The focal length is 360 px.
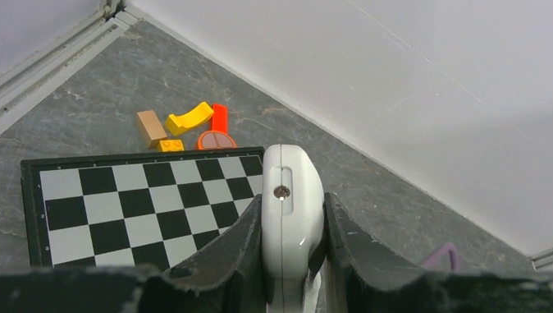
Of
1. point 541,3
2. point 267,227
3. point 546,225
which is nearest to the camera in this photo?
point 267,227

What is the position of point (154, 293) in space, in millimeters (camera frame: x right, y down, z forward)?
(-13, 15, 38)

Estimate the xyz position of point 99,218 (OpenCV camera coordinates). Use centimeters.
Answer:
(-19.3, 6.7, 40.1)

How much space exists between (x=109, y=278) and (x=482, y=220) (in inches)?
38.91

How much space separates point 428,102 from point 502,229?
0.442 meters

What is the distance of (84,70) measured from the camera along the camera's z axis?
0.546m

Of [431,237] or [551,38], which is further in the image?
[431,237]

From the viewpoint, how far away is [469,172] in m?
0.776

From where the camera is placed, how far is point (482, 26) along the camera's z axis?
0.568m

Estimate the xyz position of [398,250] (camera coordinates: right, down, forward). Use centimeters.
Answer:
(23.3, 17.8, 65.8)

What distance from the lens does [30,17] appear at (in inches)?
20.21

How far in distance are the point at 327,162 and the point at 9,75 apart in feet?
1.699

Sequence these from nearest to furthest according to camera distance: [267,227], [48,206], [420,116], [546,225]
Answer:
[267,227] → [48,206] → [420,116] → [546,225]

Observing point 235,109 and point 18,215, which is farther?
point 235,109

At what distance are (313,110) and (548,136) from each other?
479 millimetres

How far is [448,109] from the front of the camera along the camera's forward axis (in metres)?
0.685

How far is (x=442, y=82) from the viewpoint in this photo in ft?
2.134

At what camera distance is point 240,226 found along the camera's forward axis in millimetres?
107

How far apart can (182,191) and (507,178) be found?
709 millimetres

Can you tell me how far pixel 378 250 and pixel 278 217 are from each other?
0.111 ft

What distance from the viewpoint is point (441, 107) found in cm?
68.5

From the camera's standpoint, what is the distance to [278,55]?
69.5 cm

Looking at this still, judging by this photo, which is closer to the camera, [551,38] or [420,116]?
[551,38]
